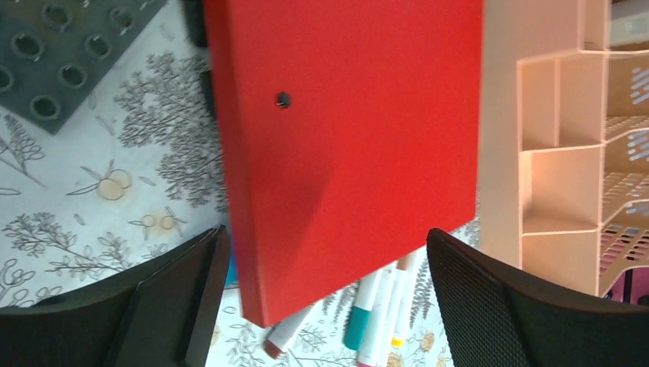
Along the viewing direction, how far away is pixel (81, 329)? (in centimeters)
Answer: 6.1cm
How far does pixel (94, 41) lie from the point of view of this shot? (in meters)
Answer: 0.150m
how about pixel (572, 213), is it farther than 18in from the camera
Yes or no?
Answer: no
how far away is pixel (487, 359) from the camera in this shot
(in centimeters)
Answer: 8.8cm
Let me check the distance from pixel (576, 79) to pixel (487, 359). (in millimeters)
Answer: 335mm
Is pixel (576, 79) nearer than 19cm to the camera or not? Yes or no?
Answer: no
